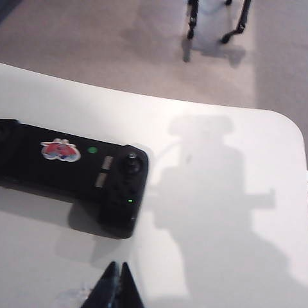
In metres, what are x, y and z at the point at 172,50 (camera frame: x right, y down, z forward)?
(0.111, -0.609, 1.721)

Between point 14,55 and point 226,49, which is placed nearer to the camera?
point 14,55

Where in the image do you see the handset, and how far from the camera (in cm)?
[52, 170], 33.9 cm

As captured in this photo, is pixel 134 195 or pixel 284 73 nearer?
pixel 134 195

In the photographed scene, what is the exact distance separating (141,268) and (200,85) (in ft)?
4.46

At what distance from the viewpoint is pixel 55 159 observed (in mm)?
348

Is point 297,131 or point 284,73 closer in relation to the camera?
point 297,131

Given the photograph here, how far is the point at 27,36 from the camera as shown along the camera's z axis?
170.0cm

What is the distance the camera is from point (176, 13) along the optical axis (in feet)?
6.48

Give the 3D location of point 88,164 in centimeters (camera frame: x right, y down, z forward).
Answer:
(-7.8, 1.3, 34.8)

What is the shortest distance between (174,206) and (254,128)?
0.18 metres

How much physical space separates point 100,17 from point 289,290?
193.0 centimetres

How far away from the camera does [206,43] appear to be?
1792 mm

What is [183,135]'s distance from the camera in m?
0.42

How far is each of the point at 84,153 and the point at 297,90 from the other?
1.53 m

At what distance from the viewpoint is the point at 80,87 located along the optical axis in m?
0.47

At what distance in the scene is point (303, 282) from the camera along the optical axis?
316 millimetres

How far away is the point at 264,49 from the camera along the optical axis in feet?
5.90
